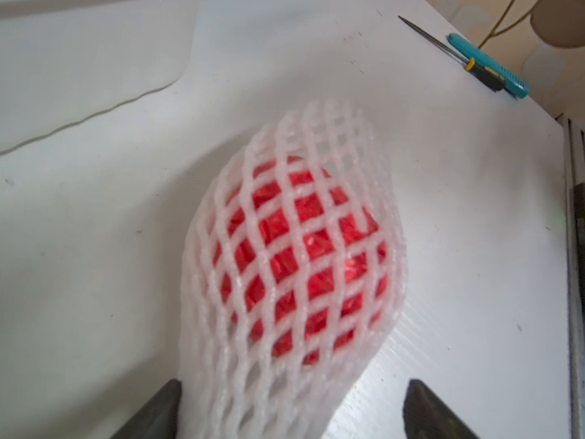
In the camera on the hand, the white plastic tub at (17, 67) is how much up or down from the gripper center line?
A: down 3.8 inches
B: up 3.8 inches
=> B
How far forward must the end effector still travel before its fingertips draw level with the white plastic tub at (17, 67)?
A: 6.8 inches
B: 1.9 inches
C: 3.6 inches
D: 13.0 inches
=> B
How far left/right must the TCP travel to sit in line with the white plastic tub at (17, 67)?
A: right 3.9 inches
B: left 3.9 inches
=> B
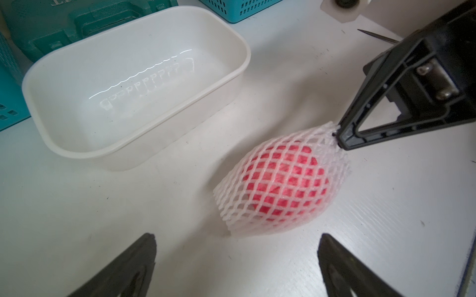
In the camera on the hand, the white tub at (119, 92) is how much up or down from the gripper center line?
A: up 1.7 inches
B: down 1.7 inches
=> A
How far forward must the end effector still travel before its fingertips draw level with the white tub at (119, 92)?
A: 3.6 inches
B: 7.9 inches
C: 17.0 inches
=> B
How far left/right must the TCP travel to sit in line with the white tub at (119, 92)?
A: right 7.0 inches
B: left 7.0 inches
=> B
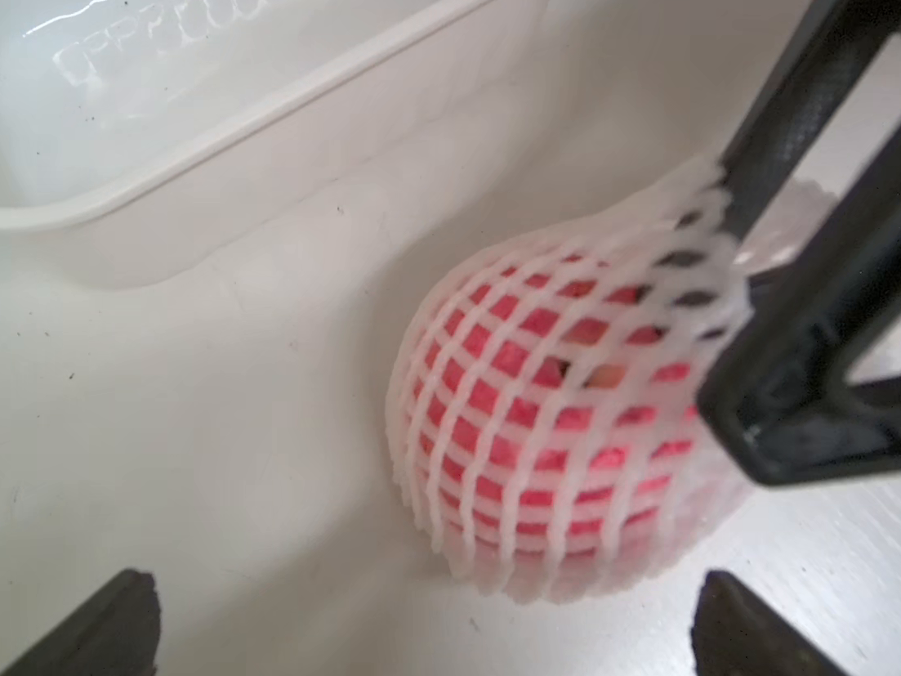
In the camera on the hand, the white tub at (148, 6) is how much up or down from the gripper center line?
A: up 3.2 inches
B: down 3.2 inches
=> A
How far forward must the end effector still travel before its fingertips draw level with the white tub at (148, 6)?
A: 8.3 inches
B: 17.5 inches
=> A
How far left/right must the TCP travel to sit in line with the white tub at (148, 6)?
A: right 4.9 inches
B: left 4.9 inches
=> B
